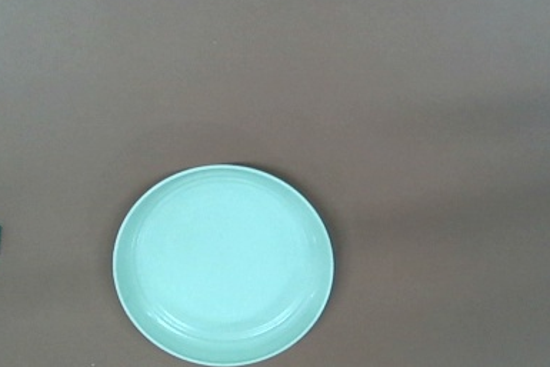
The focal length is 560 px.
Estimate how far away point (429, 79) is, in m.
0.479
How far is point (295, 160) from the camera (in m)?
0.497
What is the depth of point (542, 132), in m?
0.498
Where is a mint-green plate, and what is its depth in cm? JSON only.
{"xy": [223, 250], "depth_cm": 51.7}
